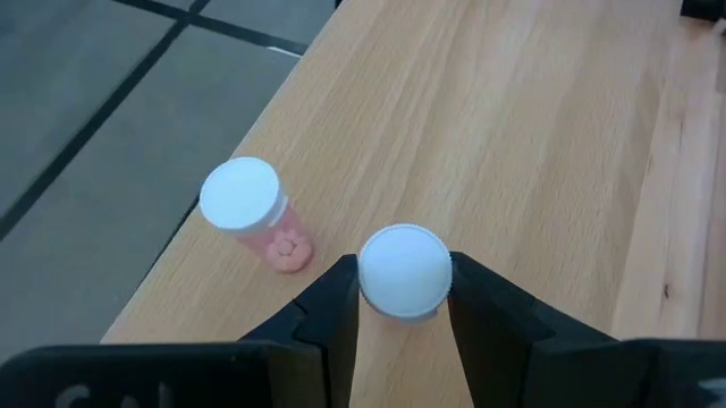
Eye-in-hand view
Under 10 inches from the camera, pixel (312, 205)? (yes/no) Yes.
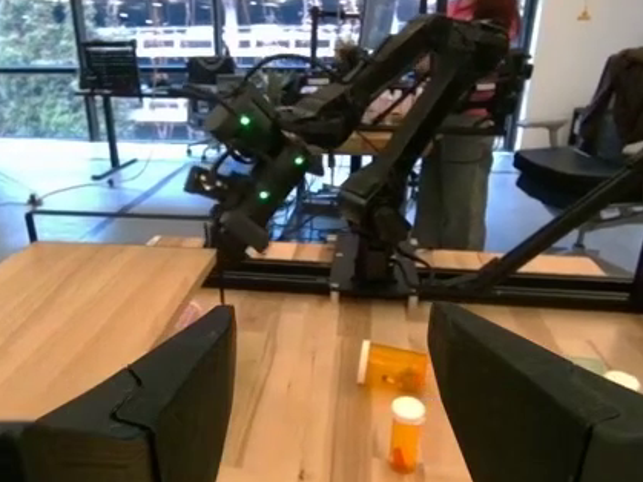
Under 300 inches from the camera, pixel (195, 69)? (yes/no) Yes.
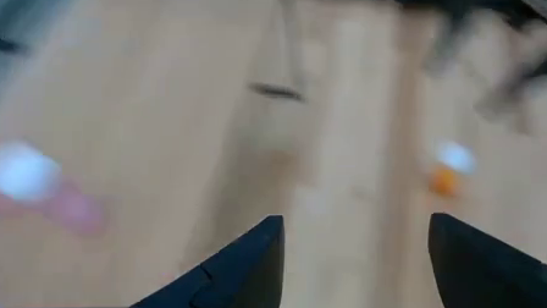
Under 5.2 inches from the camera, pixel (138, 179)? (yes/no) No.
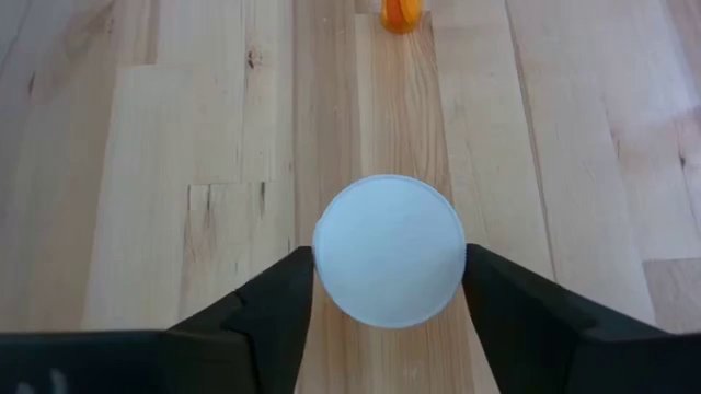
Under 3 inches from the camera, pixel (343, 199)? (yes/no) No.
